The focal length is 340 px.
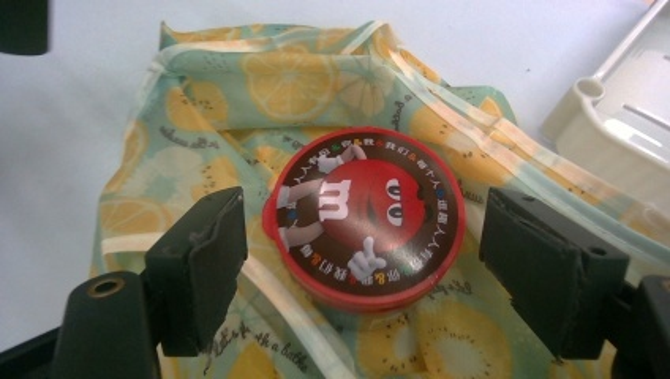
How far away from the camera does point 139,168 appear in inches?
6.25

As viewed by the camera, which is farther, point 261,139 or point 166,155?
point 261,139

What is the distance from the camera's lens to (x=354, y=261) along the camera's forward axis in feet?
0.341

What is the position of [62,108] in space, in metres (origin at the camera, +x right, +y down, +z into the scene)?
(-0.187, -0.055, 0.234)

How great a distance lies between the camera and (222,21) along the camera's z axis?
0.274 metres

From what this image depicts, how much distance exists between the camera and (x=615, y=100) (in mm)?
222

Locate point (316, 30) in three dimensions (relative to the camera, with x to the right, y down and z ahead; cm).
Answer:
(-1.1, -9.6, 20.7)

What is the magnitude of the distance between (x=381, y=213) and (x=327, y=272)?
0.082 ft

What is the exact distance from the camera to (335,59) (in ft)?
0.556

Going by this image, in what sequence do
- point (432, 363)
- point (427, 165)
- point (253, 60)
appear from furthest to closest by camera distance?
1. point (253, 60)
2. point (432, 363)
3. point (427, 165)

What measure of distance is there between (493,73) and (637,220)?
0.149 meters

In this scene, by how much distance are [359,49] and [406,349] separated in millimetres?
155

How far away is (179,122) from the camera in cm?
16.6

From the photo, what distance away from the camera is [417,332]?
15.6cm

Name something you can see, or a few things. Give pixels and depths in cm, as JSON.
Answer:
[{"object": "candy jar", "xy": [364, 217], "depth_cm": 11.0}]

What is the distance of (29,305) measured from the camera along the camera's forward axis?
174 mm

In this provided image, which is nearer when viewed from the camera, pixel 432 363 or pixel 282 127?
pixel 432 363

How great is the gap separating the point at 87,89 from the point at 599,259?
0.299 metres
